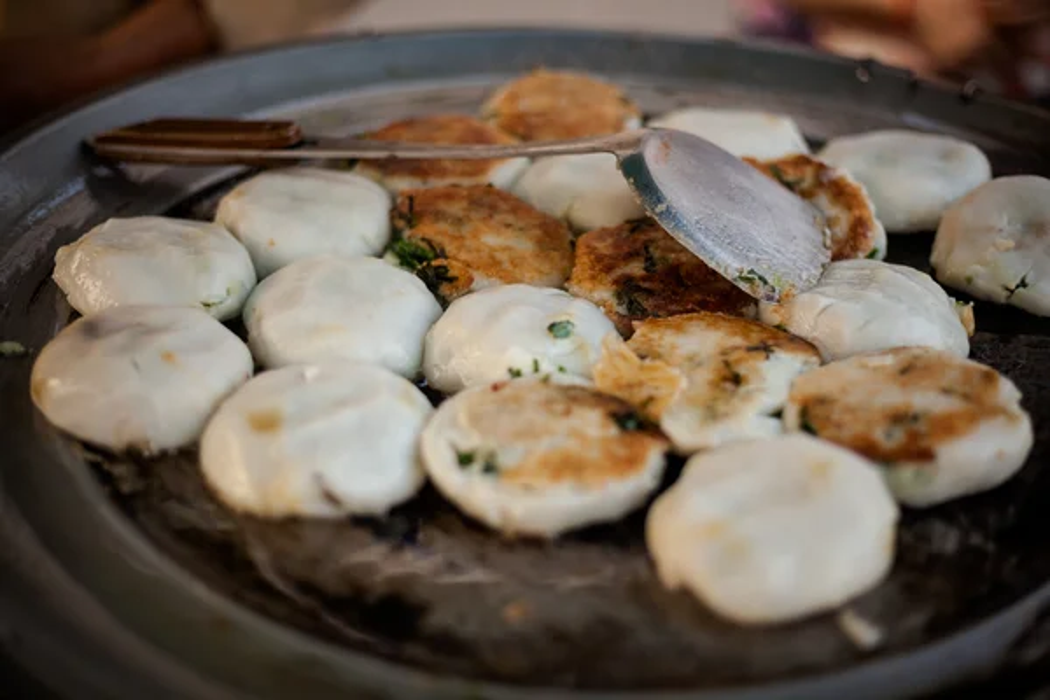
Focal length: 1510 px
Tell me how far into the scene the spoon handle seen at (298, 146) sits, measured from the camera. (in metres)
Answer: 0.672 metres.
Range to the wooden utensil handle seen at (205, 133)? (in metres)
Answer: 0.669 metres.
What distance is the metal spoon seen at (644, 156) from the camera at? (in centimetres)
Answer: 62.0 centimetres.
